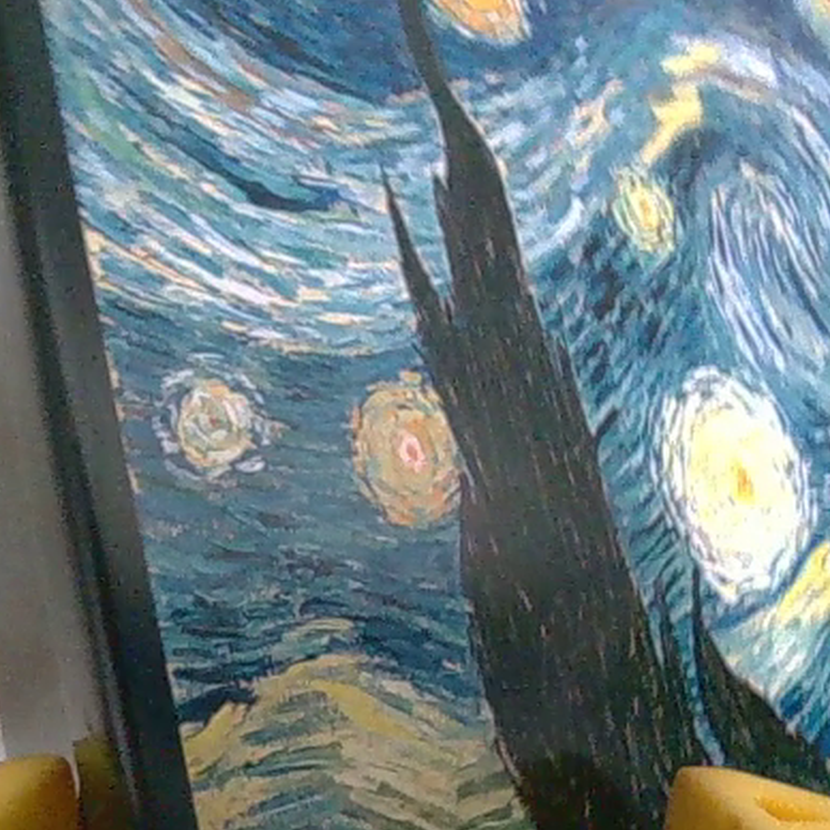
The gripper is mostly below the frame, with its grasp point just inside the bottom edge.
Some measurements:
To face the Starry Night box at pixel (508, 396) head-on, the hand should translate 14 millimeters to the right and 41 millimeters up.
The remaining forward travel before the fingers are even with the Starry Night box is 20 millimeters.
